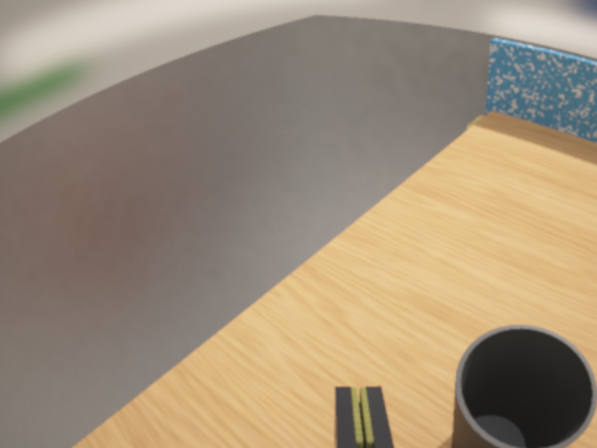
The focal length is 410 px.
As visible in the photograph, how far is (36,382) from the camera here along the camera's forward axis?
3.784 feet

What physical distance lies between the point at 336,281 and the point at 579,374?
0.242 metres

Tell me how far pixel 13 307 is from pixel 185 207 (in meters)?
0.925

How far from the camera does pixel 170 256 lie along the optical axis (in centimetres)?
159.3

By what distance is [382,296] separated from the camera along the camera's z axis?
36.5 cm

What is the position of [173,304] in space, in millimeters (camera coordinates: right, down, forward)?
(-442, 281, 1382)

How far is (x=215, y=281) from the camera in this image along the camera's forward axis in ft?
4.751

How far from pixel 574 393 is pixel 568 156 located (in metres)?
0.454

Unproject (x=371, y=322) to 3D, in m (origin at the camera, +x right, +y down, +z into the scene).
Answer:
(0.062, 0.085, 0.344)

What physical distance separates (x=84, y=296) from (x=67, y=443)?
0.631 meters

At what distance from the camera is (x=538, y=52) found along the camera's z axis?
53.5cm

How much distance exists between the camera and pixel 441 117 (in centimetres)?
228.7

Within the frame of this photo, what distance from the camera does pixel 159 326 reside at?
1308 mm

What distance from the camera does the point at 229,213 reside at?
1775mm
